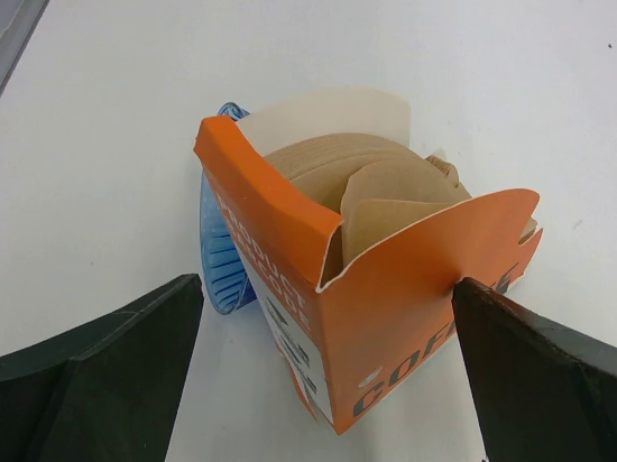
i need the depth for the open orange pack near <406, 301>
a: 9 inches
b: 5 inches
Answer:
b
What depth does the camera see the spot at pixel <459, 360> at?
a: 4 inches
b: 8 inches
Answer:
b
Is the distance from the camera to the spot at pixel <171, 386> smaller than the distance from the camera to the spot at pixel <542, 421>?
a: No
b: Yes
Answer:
a
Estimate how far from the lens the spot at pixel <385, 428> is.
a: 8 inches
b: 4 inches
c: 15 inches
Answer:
a
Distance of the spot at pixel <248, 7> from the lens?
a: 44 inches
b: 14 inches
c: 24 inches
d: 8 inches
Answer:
b
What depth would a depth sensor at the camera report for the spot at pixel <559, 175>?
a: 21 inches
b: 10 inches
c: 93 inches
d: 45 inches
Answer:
b
